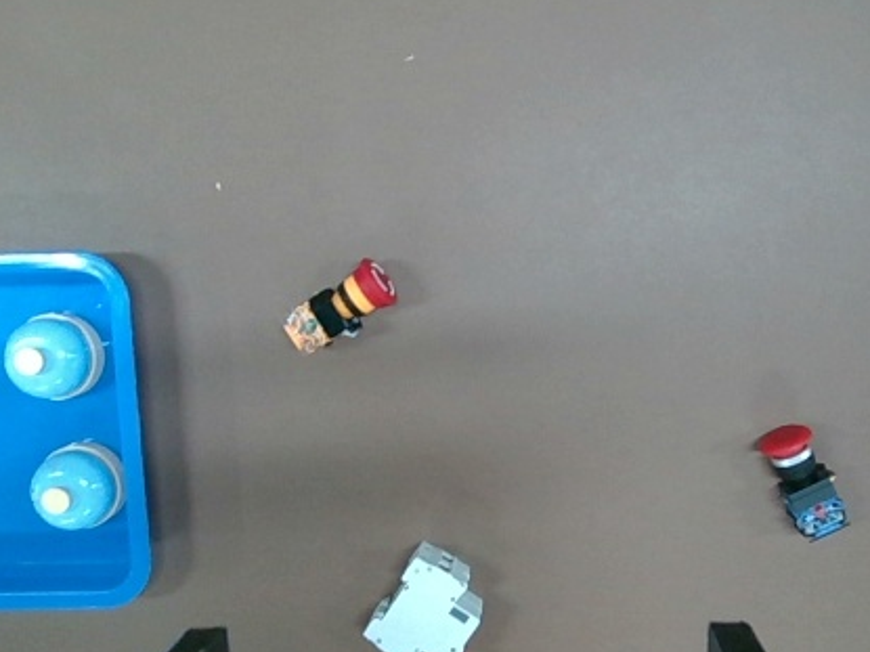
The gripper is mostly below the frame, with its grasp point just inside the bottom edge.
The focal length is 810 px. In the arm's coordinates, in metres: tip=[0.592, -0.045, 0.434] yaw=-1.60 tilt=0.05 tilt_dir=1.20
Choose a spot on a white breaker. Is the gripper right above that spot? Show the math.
White breaker: at (424, 611)
Going straight down, the gripper lands at: (530, 367)
Error right in the picture ≈ -0.078 m
Error up in the picture ≈ -0.172 m
Picture right, in the arm's axes = (cos(yaw), sin(yaw)) = (cos(-1.60), sin(-1.60)) = (-0.029, -1.000)
Picture up, in the arm's axes = (-sin(yaw), cos(yaw)) = (1.000, -0.029)
Move = error right · picture right + error up · picture up = -0.078 · (-0.029, -1.000) + (-0.172) · (1.000, -0.029) = (-0.170, 0.083) m
Target = tip + move = (0.592, -0.045) + (-0.170, 0.083) = (0.422, 0.038) m
Length of the move = √((-0.170)² + 0.083²) = 0.189 m
Lined up (within 0.02 m)? 0.189 ≥ 0.02, so no
